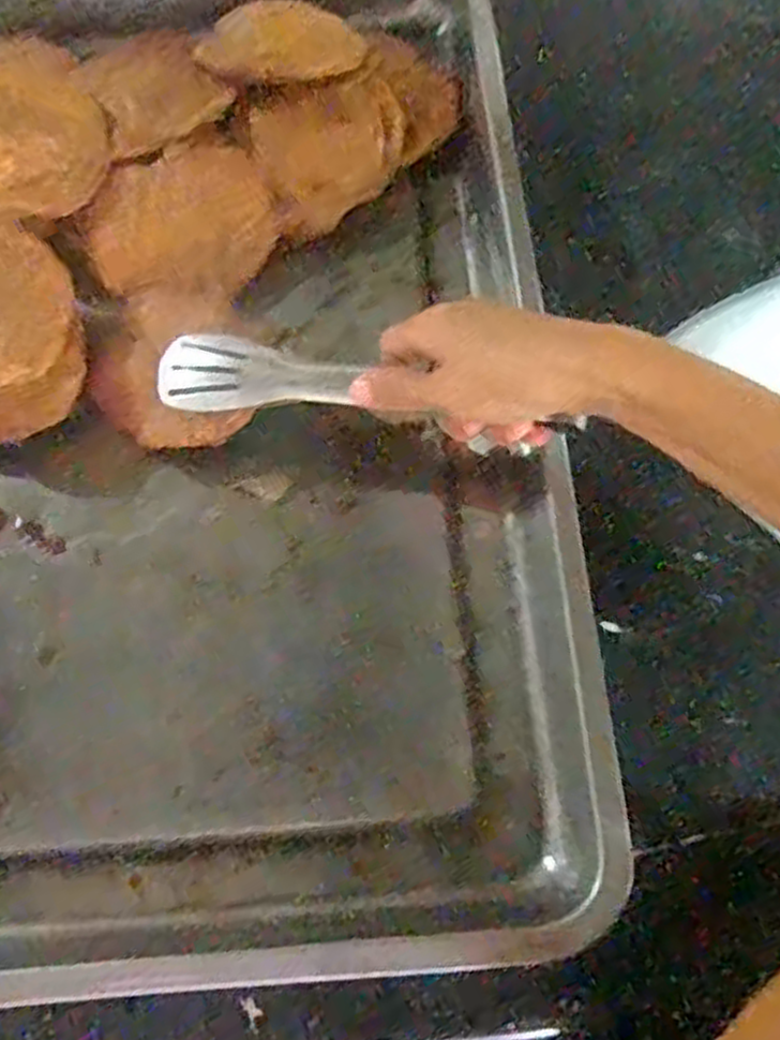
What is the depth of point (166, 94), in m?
0.499
